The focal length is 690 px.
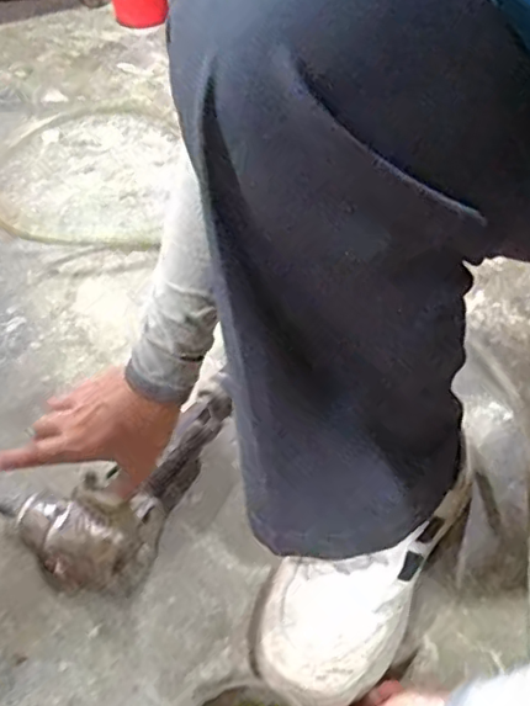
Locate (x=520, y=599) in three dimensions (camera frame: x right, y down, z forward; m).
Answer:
(0.185, 0.177, 0.526)

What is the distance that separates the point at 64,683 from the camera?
495 mm

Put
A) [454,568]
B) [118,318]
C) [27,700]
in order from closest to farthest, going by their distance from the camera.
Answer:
[27,700], [454,568], [118,318]

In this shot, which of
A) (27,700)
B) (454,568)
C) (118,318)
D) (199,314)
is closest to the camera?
(199,314)

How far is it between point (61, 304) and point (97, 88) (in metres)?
0.517

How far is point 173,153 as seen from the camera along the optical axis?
94.2cm

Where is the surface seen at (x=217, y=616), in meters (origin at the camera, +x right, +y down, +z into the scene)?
(-0.036, 0.192, 0.526)

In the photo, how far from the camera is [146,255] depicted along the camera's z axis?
31.58 inches

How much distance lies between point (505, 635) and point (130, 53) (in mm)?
1058

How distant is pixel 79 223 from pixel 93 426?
44.0 cm

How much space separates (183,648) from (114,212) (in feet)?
1.769

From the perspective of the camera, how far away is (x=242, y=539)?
22.17 inches

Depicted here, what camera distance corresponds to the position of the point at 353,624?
0.467 meters

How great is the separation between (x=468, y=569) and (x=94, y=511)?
28.6 cm

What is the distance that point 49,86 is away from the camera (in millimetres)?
1101

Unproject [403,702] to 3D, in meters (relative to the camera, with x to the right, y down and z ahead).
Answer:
(0.076, 0.192, 0.403)

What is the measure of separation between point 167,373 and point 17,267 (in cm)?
42.4

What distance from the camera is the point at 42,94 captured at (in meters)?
1.085

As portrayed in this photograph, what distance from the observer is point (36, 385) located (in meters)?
0.673

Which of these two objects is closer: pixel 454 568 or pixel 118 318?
pixel 454 568

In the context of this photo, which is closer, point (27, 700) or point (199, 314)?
point (199, 314)

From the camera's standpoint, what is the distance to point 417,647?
1.674 feet
